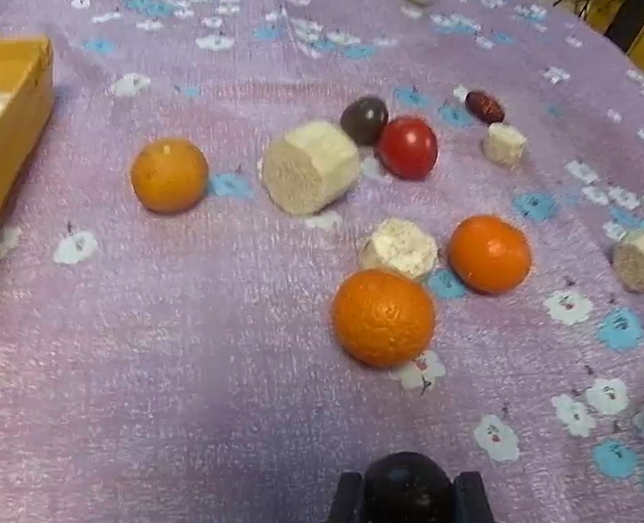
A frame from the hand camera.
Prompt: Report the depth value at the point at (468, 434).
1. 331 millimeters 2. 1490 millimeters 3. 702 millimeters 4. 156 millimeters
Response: 4

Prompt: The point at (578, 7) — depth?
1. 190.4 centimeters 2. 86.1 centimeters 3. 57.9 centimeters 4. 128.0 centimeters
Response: 4

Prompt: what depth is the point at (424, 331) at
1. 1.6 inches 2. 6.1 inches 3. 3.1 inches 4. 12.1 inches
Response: 2

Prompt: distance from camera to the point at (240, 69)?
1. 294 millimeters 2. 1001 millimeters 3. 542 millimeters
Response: 1

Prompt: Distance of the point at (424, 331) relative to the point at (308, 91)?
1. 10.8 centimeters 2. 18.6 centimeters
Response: 2

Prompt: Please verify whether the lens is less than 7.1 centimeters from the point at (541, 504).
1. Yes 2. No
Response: 2

